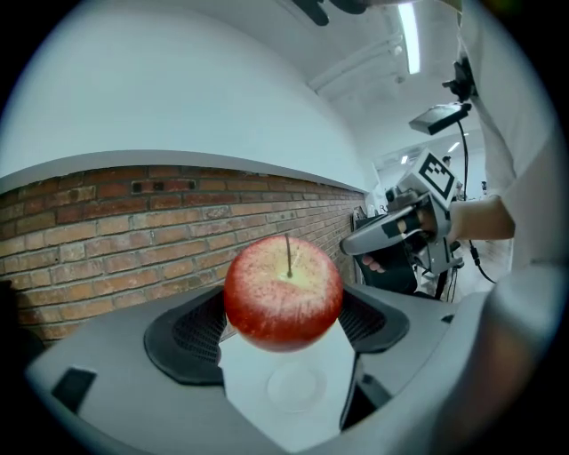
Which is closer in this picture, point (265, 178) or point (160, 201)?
point (160, 201)

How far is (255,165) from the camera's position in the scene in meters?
0.523

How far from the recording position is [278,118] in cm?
63.2

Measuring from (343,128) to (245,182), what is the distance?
2.315 meters

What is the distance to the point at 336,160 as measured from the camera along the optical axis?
1199 mm

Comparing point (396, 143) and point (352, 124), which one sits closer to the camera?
point (396, 143)

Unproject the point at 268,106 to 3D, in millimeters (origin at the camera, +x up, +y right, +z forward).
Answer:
(645, -80, 584)

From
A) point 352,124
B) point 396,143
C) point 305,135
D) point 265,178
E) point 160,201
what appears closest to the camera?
point 160,201

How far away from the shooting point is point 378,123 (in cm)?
211.2

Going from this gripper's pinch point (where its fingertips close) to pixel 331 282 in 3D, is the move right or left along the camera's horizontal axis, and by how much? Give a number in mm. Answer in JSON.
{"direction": "right", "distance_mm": 19}

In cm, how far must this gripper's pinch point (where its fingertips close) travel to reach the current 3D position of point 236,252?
45.7

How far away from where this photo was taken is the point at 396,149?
204.8 centimetres

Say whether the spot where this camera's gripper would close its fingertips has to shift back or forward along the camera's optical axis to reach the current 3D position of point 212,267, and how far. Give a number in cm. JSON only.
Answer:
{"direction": "forward", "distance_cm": 33.1}

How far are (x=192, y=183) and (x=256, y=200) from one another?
28.9 centimetres

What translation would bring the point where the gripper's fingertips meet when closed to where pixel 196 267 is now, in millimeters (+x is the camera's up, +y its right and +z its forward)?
(-94, -304, 295)

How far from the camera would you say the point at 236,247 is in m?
0.525

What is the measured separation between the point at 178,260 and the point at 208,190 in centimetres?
27.7

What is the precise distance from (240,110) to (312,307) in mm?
683

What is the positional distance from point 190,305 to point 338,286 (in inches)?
3.03

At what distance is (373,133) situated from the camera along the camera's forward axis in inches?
88.23

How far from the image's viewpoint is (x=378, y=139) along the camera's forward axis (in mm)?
2218

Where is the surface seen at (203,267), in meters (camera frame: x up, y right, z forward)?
(-0.153, -0.280, 0.418)

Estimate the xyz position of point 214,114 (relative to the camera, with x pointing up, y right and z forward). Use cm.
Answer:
(39.8, -24.4, 36.8)

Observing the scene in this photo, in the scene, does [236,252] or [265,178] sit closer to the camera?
[236,252]

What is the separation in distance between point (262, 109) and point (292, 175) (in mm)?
391

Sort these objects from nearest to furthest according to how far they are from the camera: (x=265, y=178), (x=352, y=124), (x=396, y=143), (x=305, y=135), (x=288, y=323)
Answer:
(x=288, y=323), (x=265, y=178), (x=305, y=135), (x=396, y=143), (x=352, y=124)

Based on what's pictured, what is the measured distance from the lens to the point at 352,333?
0.199 ft
